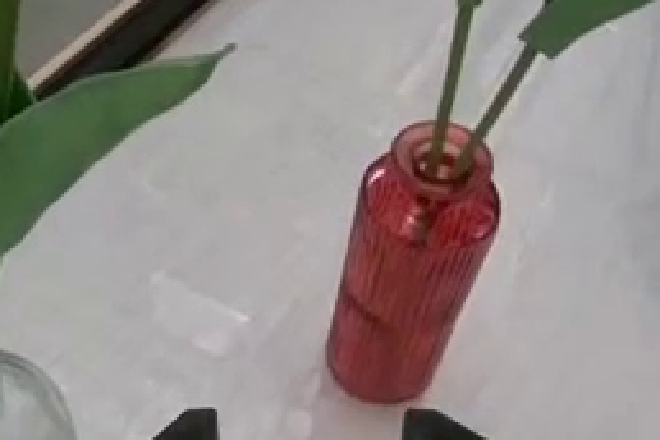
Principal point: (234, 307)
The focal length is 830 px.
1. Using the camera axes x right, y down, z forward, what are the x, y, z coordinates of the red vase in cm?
(6.7, -3.4, 28.7)
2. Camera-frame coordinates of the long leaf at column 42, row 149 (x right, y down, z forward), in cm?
(-2.9, -2.4, 12.6)
